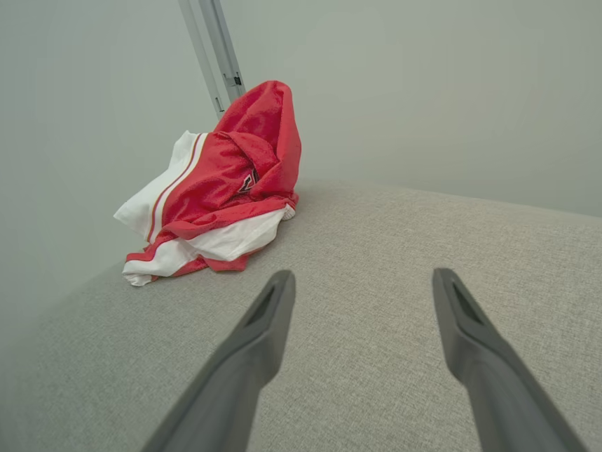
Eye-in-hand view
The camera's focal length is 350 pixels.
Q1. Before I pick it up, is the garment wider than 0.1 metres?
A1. yep

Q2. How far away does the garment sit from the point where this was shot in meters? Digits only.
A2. 0.386

